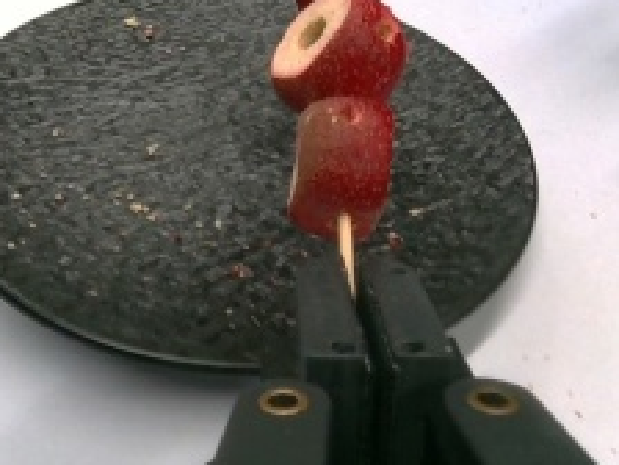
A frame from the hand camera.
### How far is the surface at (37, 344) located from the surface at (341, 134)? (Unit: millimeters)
Just about 119 mm.

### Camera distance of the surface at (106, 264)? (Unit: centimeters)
17.5 cm or so.

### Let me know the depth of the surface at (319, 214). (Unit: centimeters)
The surface at (319, 214) sits about 11.4 cm away.

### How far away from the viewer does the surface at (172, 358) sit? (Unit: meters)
Looks like 0.146 m.

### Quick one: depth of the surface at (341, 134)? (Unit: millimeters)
Somewhere near 103 mm.

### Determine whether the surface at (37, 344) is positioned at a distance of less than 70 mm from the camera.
no

